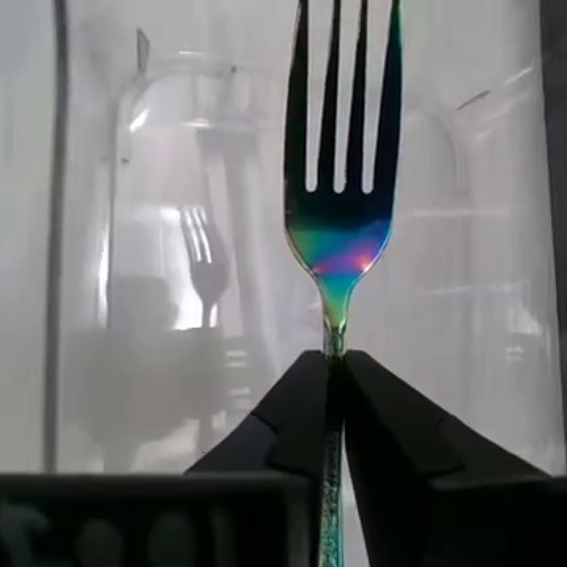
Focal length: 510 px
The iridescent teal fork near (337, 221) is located 32 mm from the end effector's fingertips.
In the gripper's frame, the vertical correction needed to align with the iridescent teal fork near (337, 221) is 31 mm up.
